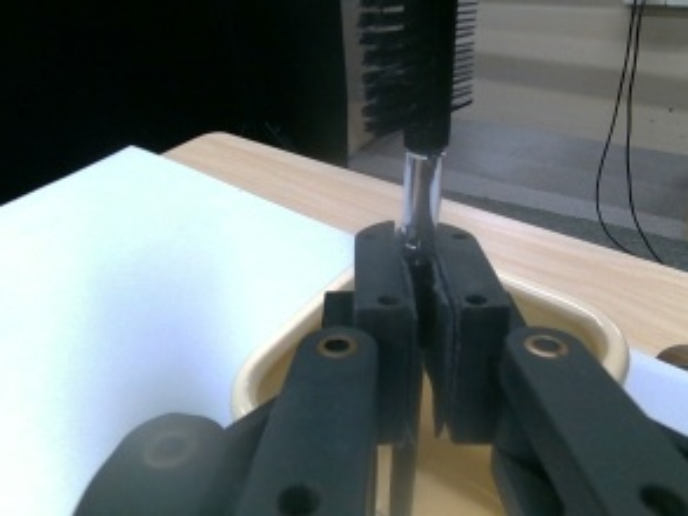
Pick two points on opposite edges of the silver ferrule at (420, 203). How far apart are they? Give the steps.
Real size ≈ 1.9 cm
Opposite edges: (417, 255), (424, 156)
Size in the image = √((424 − 417)² + (255 − 156)²) = 99 px
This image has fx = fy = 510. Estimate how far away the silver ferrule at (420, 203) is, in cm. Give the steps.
Distance = focal length × real size / size in the image = 510 × 1.9 / 99 = 9.8 cm
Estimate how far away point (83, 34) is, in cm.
109.9
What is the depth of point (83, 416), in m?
0.261
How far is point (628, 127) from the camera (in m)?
1.268
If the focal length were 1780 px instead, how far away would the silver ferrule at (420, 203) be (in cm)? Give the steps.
Distance = focal length × real size / size in the image = 1780 × 1.9 / 99 = 34.2 cm
